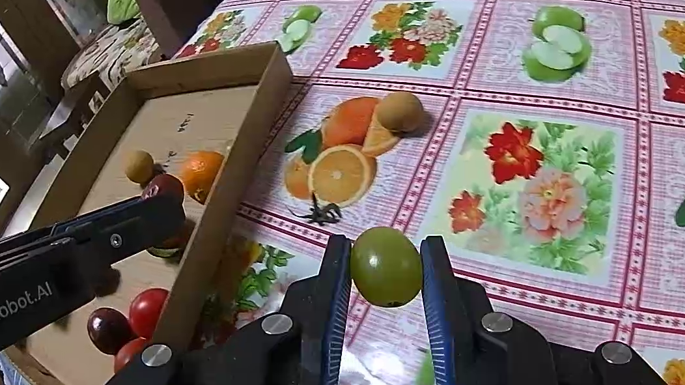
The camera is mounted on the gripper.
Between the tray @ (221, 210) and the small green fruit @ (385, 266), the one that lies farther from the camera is the tray.
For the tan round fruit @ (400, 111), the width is 3.0cm.
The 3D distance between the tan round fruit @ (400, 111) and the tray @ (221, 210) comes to 12.2cm.
